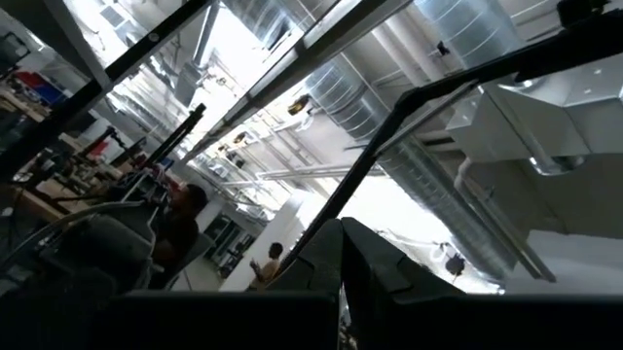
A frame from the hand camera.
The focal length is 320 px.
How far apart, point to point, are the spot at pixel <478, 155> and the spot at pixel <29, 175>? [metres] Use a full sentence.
Taking depth into account, the spot at pixel <478, 155> and the spot at pixel <29, 175> are 2.577 m apart.
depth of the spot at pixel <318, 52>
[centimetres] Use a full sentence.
The range from the camera to the spot at pixel <318, 52> is 176.2 cm.
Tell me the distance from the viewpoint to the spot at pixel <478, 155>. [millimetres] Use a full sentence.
The spot at pixel <478, 155> appears at a camera distance of 2038 mm.
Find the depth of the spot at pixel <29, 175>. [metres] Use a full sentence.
From the viewpoint of this photo, the spot at pixel <29, 175> is 1.613 m away.
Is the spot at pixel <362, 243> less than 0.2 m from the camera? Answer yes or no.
Yes
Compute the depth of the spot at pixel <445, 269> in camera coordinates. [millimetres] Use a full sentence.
The spot at pixel <445, 269> has a depth from the camera of 3226 mm.
